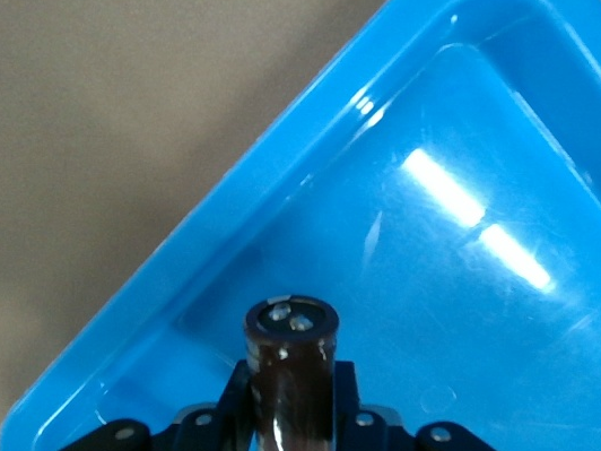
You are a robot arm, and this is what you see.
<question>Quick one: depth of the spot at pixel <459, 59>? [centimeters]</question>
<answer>14.8 cm</answer>
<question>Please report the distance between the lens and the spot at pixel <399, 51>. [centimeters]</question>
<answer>11.9 cm</answer>
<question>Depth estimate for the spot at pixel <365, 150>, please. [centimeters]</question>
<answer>15.6 cm</answer>
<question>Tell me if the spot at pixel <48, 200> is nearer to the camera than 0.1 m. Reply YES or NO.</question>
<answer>NO</answer>
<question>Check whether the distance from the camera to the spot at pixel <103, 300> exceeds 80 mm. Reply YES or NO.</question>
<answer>YES</answer>
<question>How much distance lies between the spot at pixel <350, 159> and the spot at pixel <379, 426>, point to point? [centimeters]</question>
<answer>8.8 cm</answer>
